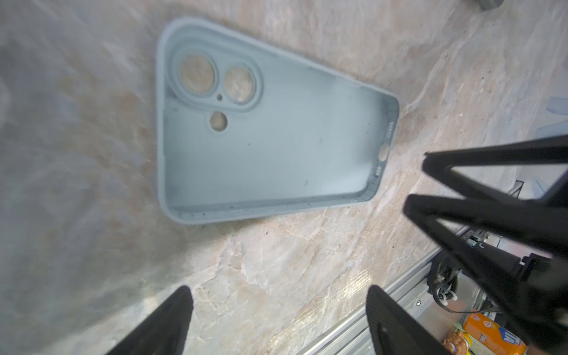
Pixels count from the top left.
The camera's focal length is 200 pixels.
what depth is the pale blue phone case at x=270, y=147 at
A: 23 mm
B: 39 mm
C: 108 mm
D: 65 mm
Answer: C
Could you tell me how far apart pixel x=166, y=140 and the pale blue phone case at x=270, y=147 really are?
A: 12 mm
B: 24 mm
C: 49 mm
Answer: C
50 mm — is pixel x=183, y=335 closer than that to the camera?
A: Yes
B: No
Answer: B
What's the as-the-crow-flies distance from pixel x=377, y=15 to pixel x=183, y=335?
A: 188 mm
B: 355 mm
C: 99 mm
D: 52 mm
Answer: A
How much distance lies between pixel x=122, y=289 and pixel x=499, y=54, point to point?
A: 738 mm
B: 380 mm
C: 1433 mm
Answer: B
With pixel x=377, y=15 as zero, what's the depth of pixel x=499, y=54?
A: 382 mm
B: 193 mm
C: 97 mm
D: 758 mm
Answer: C
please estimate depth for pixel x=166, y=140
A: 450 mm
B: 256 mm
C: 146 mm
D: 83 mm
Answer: D
